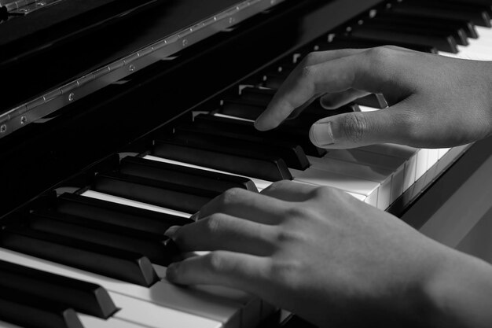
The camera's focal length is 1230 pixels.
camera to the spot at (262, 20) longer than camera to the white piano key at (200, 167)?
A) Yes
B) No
A) Yes
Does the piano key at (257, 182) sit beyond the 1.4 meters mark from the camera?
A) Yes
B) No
B) No
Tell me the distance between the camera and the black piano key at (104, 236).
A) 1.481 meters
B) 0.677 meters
B) 0.677 meters
